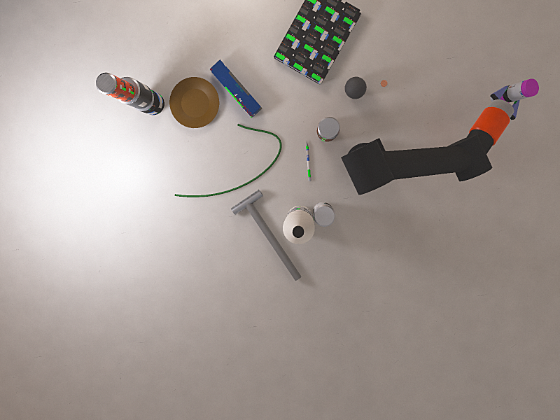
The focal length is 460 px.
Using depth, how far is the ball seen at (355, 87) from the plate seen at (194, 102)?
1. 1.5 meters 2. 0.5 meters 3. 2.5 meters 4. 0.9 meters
2
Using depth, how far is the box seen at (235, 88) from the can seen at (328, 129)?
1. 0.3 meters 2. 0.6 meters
1
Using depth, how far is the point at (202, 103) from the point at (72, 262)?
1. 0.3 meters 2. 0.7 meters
2
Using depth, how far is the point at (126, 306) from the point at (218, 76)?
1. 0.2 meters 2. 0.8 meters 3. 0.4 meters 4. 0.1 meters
2
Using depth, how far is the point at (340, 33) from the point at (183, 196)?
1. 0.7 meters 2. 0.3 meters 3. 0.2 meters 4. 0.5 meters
1
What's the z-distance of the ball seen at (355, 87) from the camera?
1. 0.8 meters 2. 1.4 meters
2
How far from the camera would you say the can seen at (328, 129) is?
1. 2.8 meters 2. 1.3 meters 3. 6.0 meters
2
